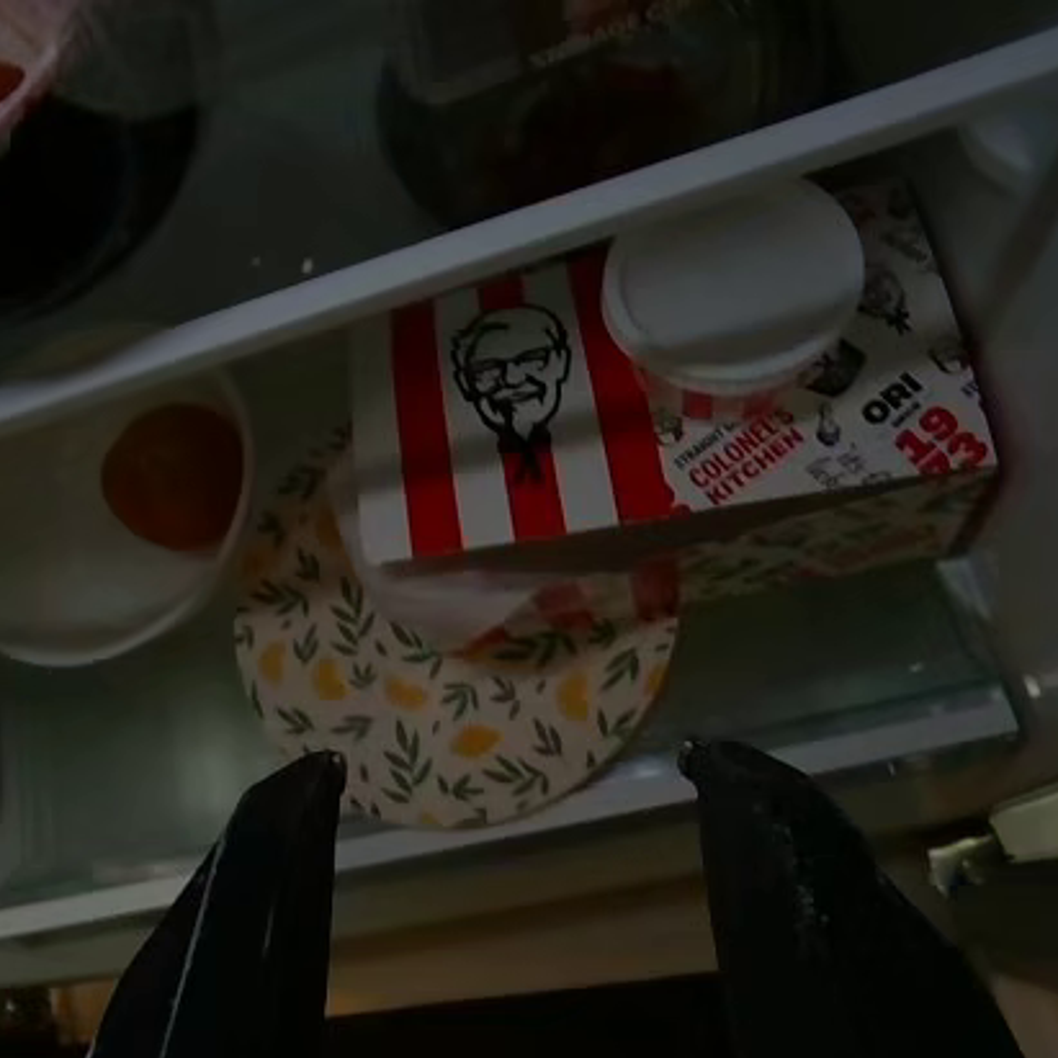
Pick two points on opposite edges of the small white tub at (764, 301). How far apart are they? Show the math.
Actual size: about 6.8 cm
Opposite edges: (618, 347), (864, 271)
Size in pixels = sqrt((864 - 618)^2 + (347 - 271)^2) = 257 px
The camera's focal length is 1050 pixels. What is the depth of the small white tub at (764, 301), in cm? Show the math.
Depth = focal length * actual size / size in pixels = 1050 * 6.8 / 257 = 27.8 cm
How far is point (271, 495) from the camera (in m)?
0.449
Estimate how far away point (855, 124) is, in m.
0.189
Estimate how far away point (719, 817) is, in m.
0.105
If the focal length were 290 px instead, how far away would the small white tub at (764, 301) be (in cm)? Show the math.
Depth = focal length * actual size / size in pixels = 290 * 6.8 / 257 = 7.7 cm
